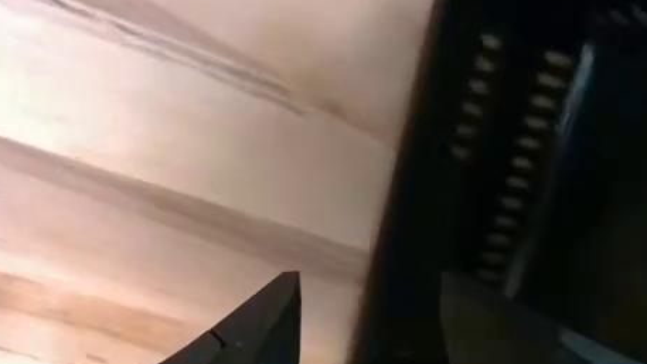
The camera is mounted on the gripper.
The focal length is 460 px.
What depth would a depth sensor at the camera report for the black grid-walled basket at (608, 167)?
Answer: Measured from the camera, the black grid-walled basket at (608, 167) is 14.9 centimetres away.
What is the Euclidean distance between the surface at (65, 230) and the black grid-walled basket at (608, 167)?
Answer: Straight-line distance, the surface at (65, 230) to the black grid-walled basket at (608, 167): 17.8 centimetres.
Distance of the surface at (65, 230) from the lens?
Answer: The surface at (65, 230) has a depth from the camera of 14.9 centimetres.
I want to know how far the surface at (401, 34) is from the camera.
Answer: The camera is separated from the surface at (401, 34) by 14.4 centimetres.
